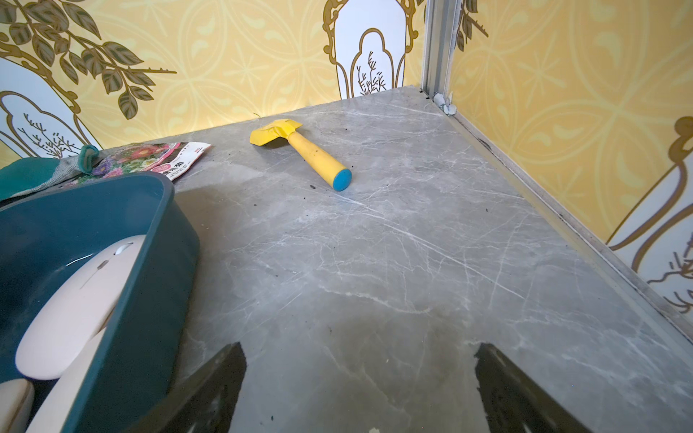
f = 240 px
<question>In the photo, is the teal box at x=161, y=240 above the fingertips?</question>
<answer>Yes.</answer>
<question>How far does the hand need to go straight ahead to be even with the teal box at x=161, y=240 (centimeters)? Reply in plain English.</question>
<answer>Along the tool axis, the teal box at x=161, y=240 sits beyond the tool tip by 8 cm.</answer>
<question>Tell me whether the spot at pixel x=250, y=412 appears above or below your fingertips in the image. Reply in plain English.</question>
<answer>The spot at pixel x=250, y=412 appears below the fingertips in the image.</answer>
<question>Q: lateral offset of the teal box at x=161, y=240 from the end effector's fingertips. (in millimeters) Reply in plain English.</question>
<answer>With respect to the gripper tips, the lateral displacement of the teal box at x=161, y=240 is 130 mm left.</answer>
